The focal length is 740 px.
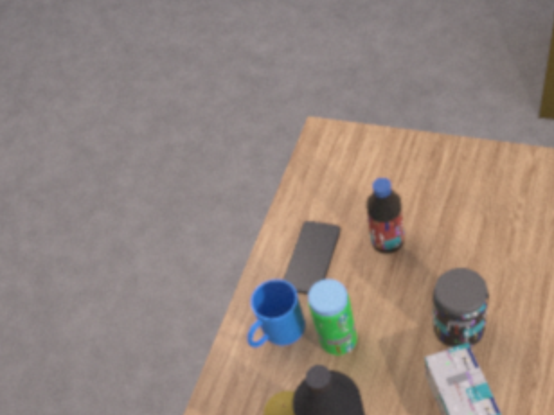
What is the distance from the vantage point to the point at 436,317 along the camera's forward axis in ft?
3.712

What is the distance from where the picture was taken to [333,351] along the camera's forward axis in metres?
1.187

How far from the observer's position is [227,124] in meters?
2.473

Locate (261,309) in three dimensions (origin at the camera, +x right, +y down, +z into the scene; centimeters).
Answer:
(-2.5, 17.3, 124.3)

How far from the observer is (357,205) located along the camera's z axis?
138.1cm

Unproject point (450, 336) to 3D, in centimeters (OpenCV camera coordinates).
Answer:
(27.0, 20.1, 113.9)

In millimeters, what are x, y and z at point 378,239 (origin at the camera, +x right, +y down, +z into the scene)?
(175, 56, 1276)

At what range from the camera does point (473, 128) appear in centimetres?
227.2

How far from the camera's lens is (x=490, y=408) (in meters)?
1.030

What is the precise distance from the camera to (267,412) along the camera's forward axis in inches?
43.30

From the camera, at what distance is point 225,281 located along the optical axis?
2104mm

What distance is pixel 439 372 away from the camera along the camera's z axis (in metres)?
1.077
